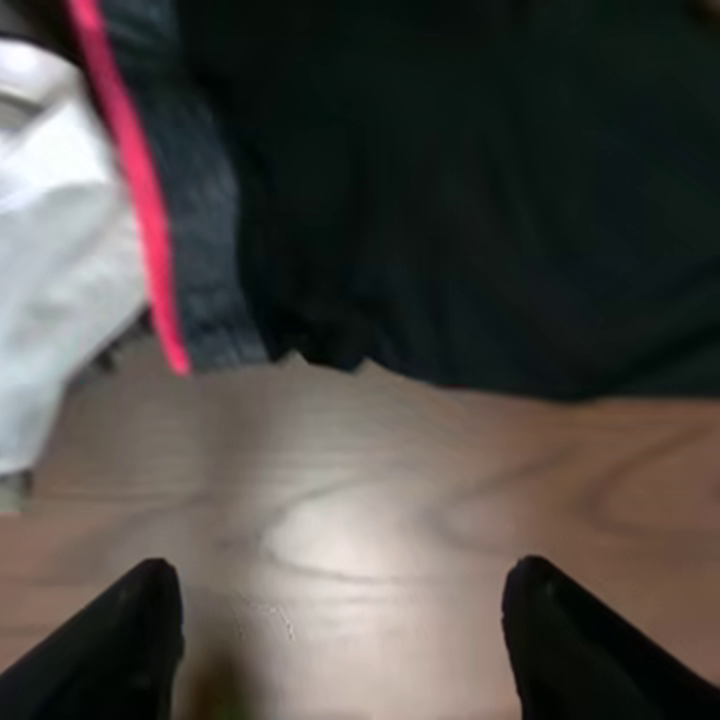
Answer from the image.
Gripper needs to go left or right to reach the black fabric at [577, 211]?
Right
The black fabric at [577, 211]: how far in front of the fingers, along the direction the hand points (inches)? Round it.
About 11 inches
